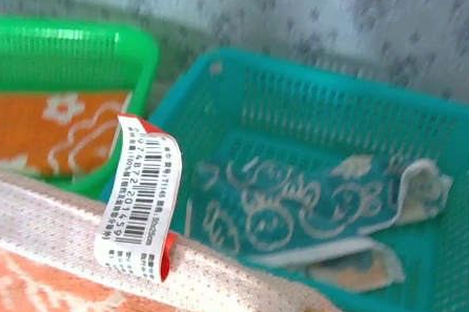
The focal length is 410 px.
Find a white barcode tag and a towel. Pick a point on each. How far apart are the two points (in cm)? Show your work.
White barcode tag: pixel (134, 230), depth ≈ 8.8 cm
Towel: pixel (264, 211), depth ≈ 42.0 cm
Gap across the image ≈ 2.1 cm
Depth gap = 42.0 - 8.8 = 33.2 cm
Straight-line distance = √(gap across the image² + depth gap²) = √(2.1² + 33.2²) = 33.3 cm
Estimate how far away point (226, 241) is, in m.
0.436
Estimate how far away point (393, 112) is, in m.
0.468
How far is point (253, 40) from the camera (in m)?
0.522
